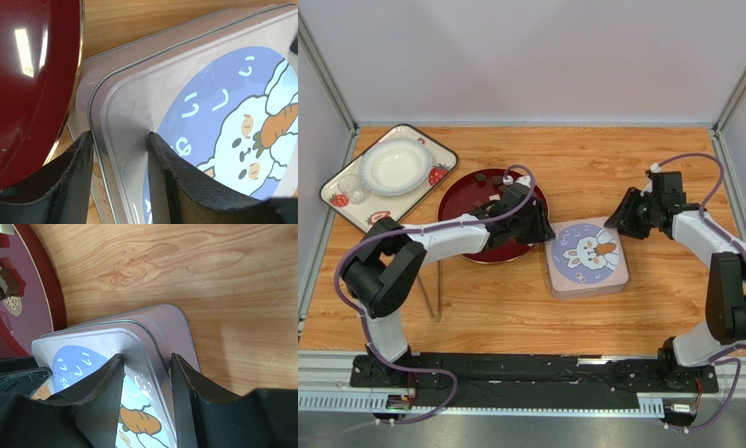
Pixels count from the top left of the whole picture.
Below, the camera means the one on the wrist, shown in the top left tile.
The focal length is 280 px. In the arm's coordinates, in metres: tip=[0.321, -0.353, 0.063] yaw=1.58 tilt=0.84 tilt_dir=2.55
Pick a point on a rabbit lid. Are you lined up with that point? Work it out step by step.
Rabbit lid: pixel (228, 109)
Spot straight below the gripper: (120, 140)
Error right in the image ≈ 0.078 m
Error up in the image ≈ 0.010 m
Image right, in the arm's axes = (cos(yaw), sin(yaw)) = (cos(1.58), sin(1.58)) = (-0.009, 1.000)
Image up, in the arm's axes = (-sin(yaw), cos(yaw)) = (-1.000, -0.009)
Move = error right × image right + error up × image up = 0.078 × (-0.009, 1.000) + 0.010 × (-1.000, -0.009) = (-0.011, 0.078) m
New position = tip + move = (0.321, -0.353) + (-0.011, 0.078) = (0.310, -0.275) m
Length of the move = √((-0.011)² + 0.078²) = 0.079 m
Lined up (within 0.02 m)? 0.079 ≥ 0.02, so no
